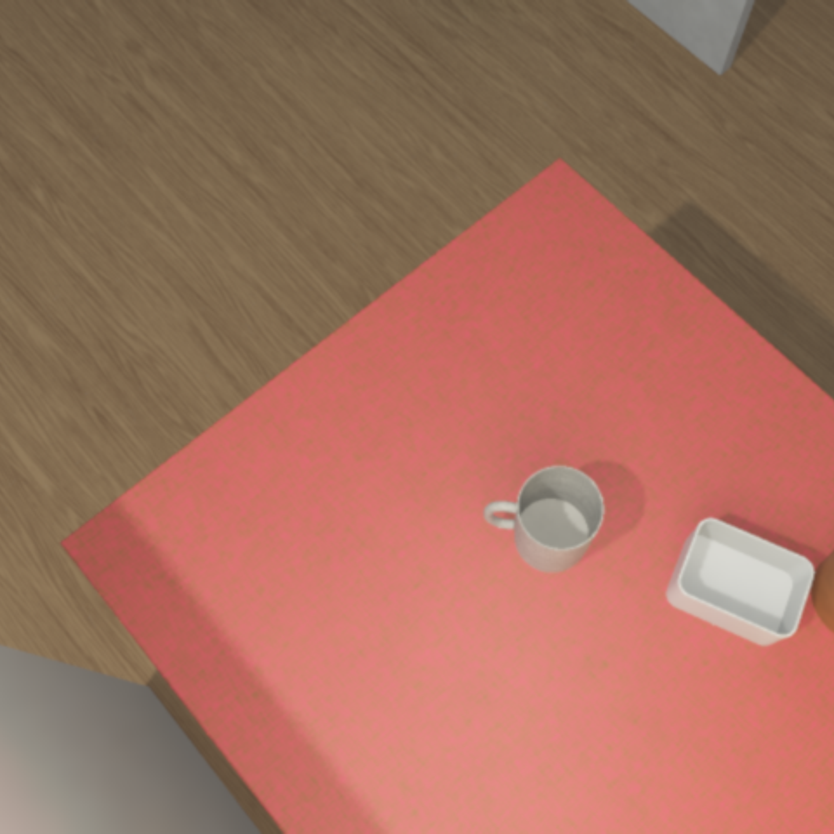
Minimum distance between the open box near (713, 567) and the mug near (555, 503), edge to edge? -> 91 millimetres
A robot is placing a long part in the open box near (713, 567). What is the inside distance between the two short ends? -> 117 millimetres
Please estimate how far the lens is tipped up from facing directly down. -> 22°
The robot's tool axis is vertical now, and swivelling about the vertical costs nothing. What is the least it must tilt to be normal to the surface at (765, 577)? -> 0°
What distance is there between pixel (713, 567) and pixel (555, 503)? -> 178 millimetres
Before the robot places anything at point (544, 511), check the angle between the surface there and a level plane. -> 1°
